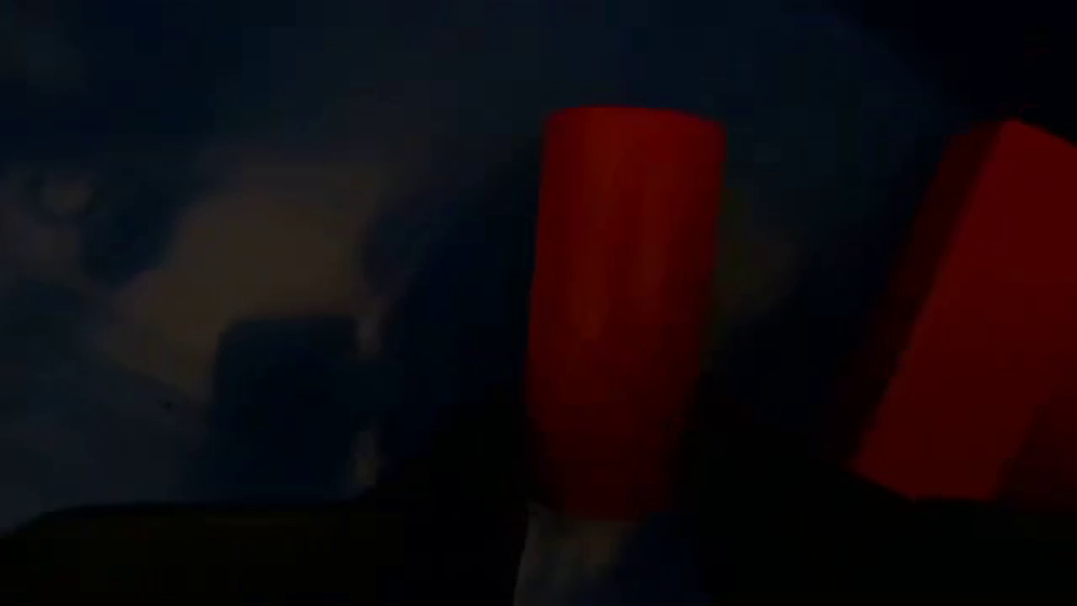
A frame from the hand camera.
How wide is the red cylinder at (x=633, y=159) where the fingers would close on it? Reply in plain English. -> The span of the red cylinder at (x=633, y=159) from edge to edge is 31 mm.
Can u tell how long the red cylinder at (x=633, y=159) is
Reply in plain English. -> The longest side of the red cylinder at (x=633, y=159) is approximately 66 mm.
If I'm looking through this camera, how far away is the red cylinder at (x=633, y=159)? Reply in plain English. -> From where the picture was taken, the red cylinder at (x=633, y=159) is about 85 mm away.
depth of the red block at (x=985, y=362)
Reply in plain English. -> In this image, the depth of the red block at (x=985, y=362) is roughly 100 mm.
